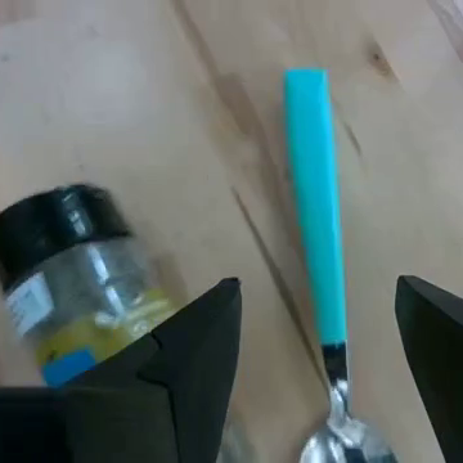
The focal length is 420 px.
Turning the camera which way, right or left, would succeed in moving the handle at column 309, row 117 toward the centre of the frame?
right

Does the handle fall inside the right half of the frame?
yes

